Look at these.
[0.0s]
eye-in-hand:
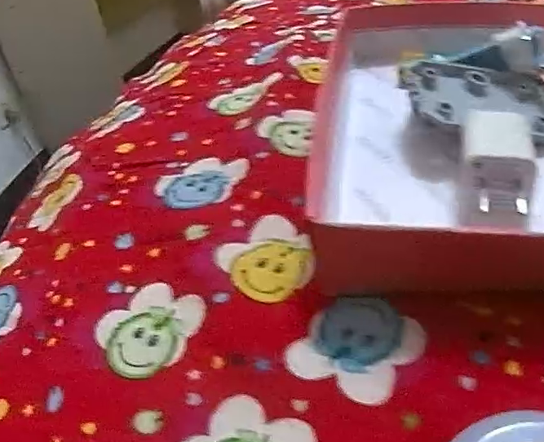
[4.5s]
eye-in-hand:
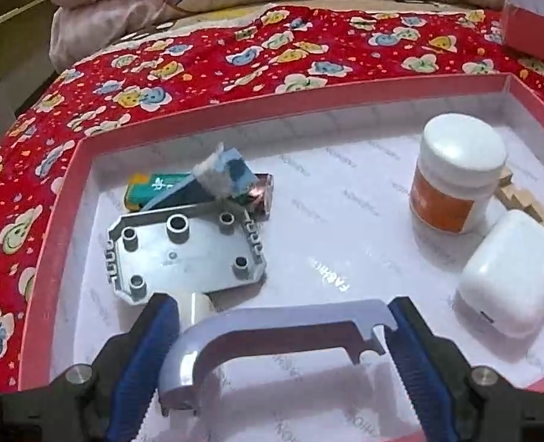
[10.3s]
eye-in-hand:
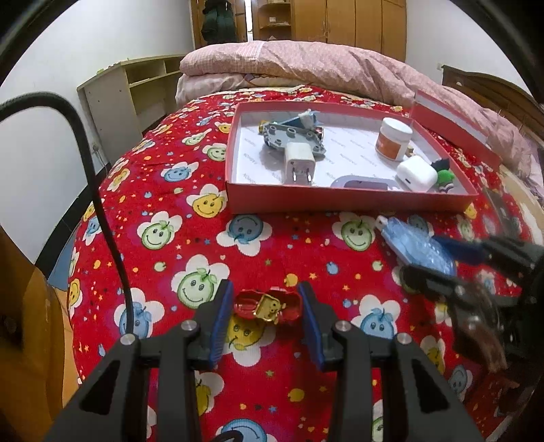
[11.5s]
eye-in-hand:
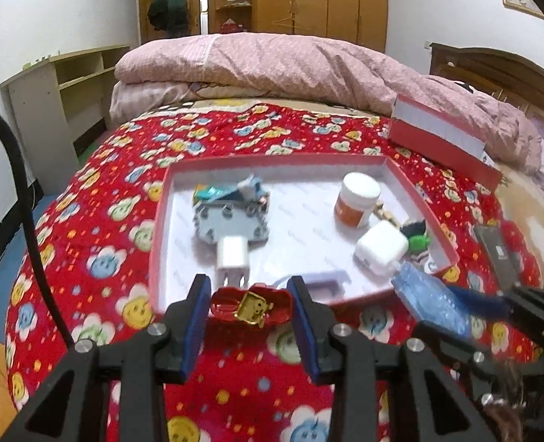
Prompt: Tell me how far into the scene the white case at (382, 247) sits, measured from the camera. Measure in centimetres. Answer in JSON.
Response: {"estimate_cm": 21.4}

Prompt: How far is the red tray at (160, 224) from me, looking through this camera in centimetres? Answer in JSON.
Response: {"estimate_cm": 20.1}

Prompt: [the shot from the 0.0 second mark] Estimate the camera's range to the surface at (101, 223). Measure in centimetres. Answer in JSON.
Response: {"estimate_cm": 21.6}

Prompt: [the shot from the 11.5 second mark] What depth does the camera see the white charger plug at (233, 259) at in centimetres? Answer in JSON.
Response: {"estimate_cm": 18.5}

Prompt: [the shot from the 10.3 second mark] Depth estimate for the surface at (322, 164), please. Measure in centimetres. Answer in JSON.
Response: {"estimate_cm": 20.0}

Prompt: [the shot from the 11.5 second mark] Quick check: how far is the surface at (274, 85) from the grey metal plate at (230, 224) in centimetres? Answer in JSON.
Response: {"estimate_cm": 59.0}

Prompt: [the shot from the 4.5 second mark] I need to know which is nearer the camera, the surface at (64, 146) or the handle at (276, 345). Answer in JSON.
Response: {"estimate": "handle at (276, 345)"}

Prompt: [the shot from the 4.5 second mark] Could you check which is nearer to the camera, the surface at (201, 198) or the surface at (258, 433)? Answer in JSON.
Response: {"estimate": "surface at (258, 433)"}

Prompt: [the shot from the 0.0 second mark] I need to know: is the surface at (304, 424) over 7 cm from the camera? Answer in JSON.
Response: {"estimate": true}

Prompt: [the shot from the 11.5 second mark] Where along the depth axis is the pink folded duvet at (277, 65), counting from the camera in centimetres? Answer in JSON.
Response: {"estimate_cm": 65.0}

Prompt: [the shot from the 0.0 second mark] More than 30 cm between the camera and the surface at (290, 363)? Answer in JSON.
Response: {"estimate": false}

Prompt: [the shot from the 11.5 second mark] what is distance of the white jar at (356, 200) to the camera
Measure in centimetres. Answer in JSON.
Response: {"estimate_cm": 23.0}

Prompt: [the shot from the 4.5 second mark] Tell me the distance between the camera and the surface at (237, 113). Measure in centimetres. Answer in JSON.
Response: {"estimate_cm": 19.8}

